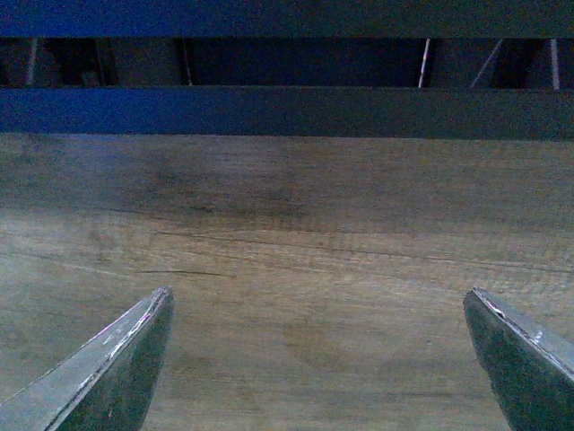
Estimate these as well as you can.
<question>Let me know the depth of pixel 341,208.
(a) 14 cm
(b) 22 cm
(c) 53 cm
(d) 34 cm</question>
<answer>(b) 22 cm</answer>
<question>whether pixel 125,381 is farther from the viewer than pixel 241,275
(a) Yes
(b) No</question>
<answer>(b) No</answer>
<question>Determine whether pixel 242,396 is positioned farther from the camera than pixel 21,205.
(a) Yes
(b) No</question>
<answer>(a) Yes</answer>
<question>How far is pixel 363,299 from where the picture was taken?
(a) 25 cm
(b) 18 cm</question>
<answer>(a) 25 cm</answer>
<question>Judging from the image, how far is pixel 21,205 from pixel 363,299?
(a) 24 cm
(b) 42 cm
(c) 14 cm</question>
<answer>(a) 24 cm</answer>
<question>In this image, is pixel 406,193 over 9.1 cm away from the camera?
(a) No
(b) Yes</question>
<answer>(b) Yes</answer>
